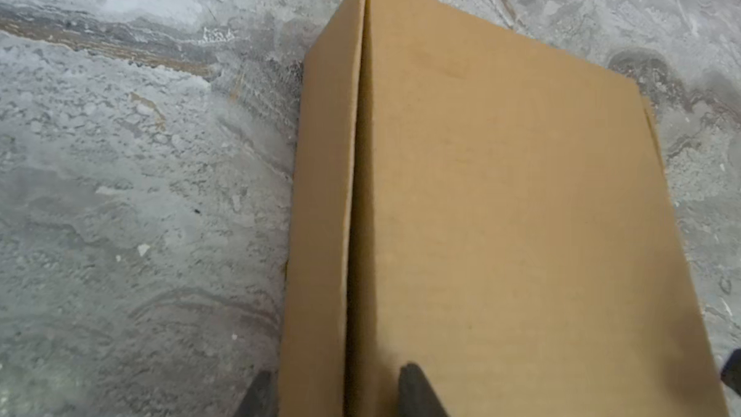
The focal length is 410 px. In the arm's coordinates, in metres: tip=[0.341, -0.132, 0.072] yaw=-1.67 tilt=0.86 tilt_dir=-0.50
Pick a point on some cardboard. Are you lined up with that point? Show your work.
Cardboard: pixel (498, 264)
Going straight down, the gripper lands at: (329, 381)
Error right in the image ≈ 0.048 m
Error up in the image ≈ 0.026 m
Image right, in the arm's axes = (cos(yaw), sin(yaw)) = (cos(-1.67), sin(-1.67)) = (-0.099, -0.995)
Image up, in the arm's axes = (-sin(yaw), cos(yaw)) = (0.995, -0.099)
Move = error right * image right + error up * image up = 0.048 * (-0.099, -0.995) + 0.026 * (0.995, -0.099) = (0.021, -0.050) m
Target = tip + move = (0.341, -0.132) + (0.021, -0.050) = (0.362, -0.182) m
Length of the move = sqrt(0.021^2 + (-0.050)^2) = 0.054 m
Lined up (within 0.02 m)? 0.054 >= 0.02, so no
